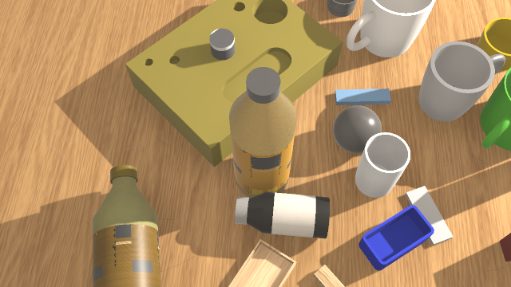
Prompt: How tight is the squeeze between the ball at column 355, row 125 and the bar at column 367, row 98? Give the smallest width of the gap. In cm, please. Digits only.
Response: 2.7

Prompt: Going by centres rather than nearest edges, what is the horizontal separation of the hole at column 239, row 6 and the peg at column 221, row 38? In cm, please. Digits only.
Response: 7.3

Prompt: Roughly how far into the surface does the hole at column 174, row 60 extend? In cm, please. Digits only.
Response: 0.9

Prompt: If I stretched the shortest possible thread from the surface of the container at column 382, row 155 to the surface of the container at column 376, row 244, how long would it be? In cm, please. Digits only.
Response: 2.8

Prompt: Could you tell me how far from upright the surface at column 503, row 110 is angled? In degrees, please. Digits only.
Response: 1

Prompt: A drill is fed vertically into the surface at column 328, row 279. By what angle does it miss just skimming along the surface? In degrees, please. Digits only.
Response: 90

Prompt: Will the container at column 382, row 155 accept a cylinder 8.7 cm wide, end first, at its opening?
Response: No.

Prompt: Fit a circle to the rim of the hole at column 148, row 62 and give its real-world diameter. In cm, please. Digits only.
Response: 1.1

